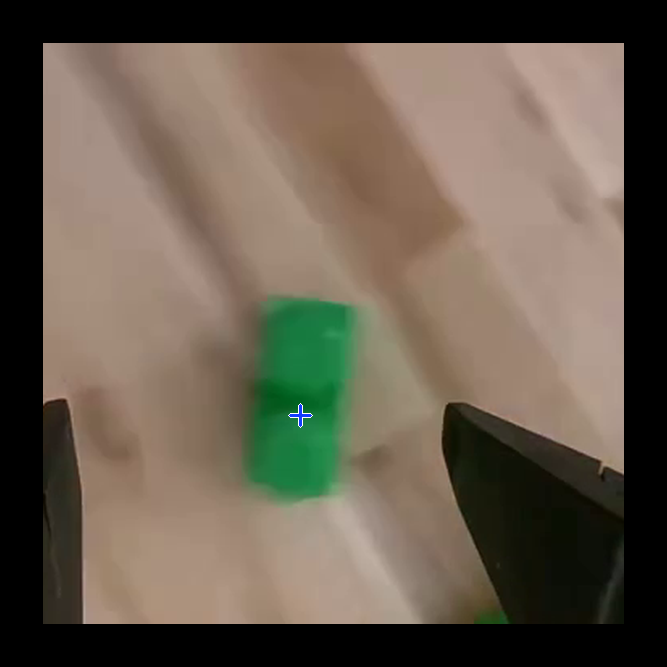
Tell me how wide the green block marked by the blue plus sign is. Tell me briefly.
Something like 2.9 centimeters.

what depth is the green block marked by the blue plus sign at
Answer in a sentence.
It's about 15.9 centimeters away.

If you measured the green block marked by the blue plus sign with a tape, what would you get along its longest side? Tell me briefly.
Roughly 6.3 centimeters.

